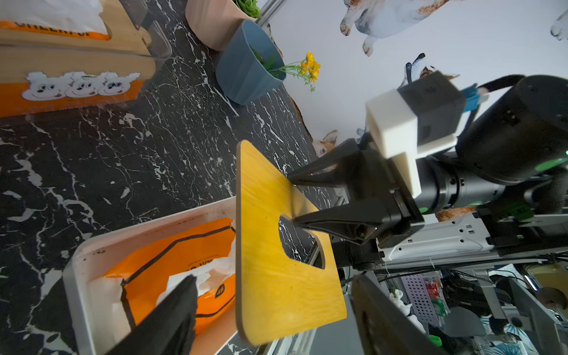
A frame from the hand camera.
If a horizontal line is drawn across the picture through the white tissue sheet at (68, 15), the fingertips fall below it.
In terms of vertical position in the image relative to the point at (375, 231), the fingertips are further down.
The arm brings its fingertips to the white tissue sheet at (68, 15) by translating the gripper 0.184 meters left, 0.126 meters up and 0.152 meters forward.
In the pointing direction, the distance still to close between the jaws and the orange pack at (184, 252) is 0.086 meters.
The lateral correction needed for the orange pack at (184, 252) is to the left.
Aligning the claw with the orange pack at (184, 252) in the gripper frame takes 0.096 meters left and 0.072 meters down.
